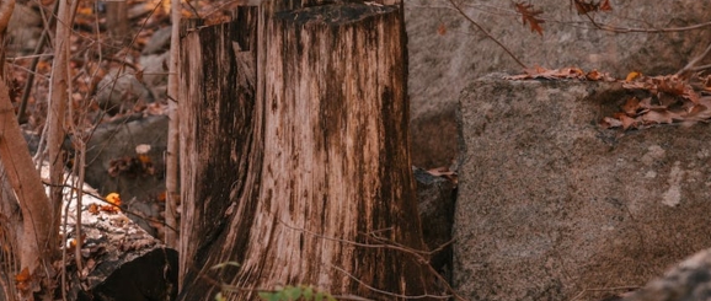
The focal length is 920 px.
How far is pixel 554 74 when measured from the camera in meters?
5.30

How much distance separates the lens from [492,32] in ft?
22.5

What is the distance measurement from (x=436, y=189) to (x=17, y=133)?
2.52 metres

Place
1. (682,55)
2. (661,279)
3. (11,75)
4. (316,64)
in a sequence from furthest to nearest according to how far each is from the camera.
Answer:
1. (11,75)
2. (682,55)
3. (316,64)
4. (661,279)

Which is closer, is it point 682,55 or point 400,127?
point 400,127

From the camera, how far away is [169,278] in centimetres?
578

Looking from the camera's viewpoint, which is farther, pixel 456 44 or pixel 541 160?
pixel 456 44

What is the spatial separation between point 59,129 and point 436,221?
2.53 m

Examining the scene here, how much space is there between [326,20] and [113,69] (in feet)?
23.3

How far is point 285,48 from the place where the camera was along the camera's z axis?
4.19m

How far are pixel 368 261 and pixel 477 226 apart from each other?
3.47 feet

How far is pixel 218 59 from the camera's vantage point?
4.84 metres

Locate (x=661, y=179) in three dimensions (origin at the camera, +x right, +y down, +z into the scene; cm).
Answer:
(155, 15, 478)

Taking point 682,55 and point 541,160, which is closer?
point 541,160

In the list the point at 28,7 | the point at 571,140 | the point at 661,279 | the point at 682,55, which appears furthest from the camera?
the point at 28,7

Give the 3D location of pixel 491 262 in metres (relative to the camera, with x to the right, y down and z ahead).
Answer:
(0.72, 0.59, 4.96)

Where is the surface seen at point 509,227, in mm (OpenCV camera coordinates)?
(820, 412, 4971)

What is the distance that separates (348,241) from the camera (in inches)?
160

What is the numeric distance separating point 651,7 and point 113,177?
4555 mm

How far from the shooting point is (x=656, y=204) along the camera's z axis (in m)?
4.74

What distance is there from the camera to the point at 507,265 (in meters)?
4.92

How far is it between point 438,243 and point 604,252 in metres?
0.99

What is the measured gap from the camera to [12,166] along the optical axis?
5.46 meters
